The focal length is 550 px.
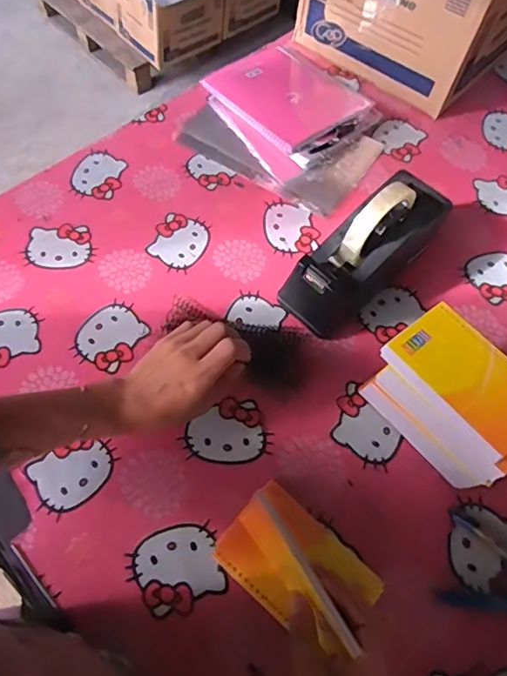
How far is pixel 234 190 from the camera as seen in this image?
75.5 centimetres

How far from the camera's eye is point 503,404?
506 mm

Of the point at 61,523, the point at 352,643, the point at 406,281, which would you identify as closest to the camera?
the point at 352,643

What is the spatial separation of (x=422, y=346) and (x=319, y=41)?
0.617 metres

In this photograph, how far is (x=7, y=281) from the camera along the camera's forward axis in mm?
642

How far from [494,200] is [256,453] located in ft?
1.633

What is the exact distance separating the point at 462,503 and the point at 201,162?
1.751 ft

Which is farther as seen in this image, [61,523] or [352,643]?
[61,523]

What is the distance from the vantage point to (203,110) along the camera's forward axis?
81.5cm

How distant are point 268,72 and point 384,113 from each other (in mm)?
198

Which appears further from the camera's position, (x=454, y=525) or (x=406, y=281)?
(x=406, y=281)

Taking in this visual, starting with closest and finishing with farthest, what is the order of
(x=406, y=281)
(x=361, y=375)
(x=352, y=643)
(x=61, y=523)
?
(x=352, y=643)
(x=61, y=523)
(x=361, y=375)
(x=406, y=281)

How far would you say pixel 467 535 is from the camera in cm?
56.3

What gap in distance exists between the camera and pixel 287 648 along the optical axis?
1.446 feet

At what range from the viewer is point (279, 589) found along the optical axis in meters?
0.465

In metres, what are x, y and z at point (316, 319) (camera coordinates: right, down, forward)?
(0.070, -0.022, 0.635)

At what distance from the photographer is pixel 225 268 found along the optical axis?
0.684m

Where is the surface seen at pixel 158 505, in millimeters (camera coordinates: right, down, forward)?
(-96, 165, 545)

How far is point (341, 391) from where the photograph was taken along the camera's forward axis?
62.2cm

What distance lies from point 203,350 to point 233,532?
167 mm

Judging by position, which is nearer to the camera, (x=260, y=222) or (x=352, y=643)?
(x=352, y=643)

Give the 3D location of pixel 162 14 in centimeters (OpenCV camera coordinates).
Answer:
(-34.7, -123.3, 197.9)

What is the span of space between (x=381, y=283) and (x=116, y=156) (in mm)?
408
